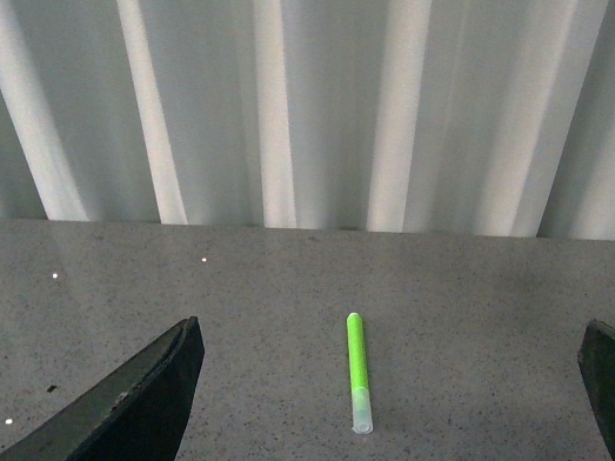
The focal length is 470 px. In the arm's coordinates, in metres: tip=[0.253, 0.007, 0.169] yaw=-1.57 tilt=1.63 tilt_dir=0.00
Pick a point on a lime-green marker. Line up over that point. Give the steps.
Lime-green marker: at (356, 345)
Spot straight below the gripper: below the image
Error right in the image ≈ 0.012 m
Error up in the image ≈ 0.280 m
Image right, in the arm's axes = (cos(yaw), sin(yaw)) = (cos(-1.57), sin(-1.57)) = (0.001, -1.000)
Image up, in the arm's axes = (-sin(yaw), cos(yaw)) = (1.000, 0.001)
Move = error right × image right + error up × image up = 0.012 × (0.001, -1.000) + 0.280 × (1.000, 0.001) = (0.280, -0.012) m
Target = tip + move = (0.253, 0.007) + (0.280, -0.012) = (0.533, -0.005) m
Length of the move = √(0.280² + (-0.012)²) = 0.280 m
Already lined up (within 0.02 m)? 0.280 ≥ 0.02, so no
